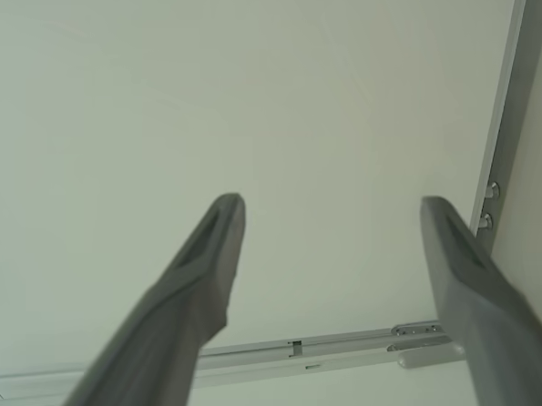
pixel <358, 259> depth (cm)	103.6
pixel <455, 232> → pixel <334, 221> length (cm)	88.7
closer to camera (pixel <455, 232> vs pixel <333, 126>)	pixel <455, 232>
